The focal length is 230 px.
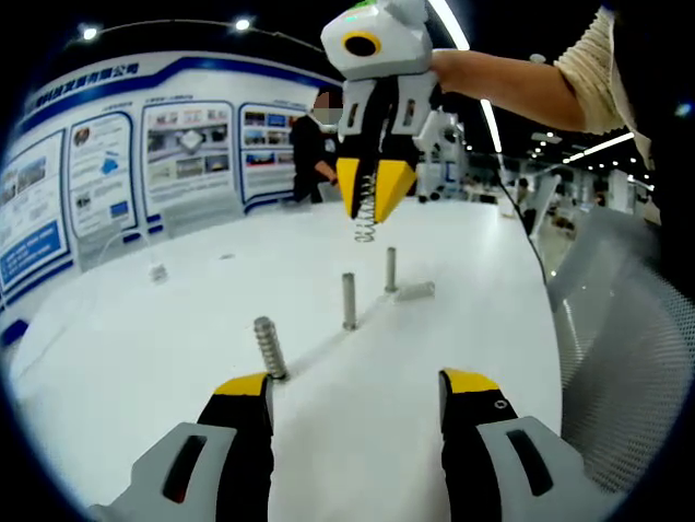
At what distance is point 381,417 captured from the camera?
128mm

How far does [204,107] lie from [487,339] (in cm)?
243.8

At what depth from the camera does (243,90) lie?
5.607ft

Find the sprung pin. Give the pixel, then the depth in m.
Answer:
[267, 348], 0.147 m

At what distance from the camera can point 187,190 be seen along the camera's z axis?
1616 millimetres

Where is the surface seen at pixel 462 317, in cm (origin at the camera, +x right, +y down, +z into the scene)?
(12.6, 6.2, 22.7)

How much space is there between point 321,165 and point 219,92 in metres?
1.532

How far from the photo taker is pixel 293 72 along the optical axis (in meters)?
2.084

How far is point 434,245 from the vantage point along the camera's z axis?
48.3cm

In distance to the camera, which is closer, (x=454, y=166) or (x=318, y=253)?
(x=318, y=253)

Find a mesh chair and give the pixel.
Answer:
[627,348]

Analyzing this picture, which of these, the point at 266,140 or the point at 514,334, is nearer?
the point at 514,334

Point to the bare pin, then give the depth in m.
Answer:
(348,300), 0.215 m

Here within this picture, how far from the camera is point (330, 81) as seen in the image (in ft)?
8.401

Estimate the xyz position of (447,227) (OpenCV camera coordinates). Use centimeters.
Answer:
(30.3, -10.4, 65.6)

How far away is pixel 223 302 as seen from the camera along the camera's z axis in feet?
0.924

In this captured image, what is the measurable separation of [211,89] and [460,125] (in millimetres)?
3420

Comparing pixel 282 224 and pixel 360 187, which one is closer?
pixel 360 187

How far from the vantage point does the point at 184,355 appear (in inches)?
7.03

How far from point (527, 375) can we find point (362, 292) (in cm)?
21.8
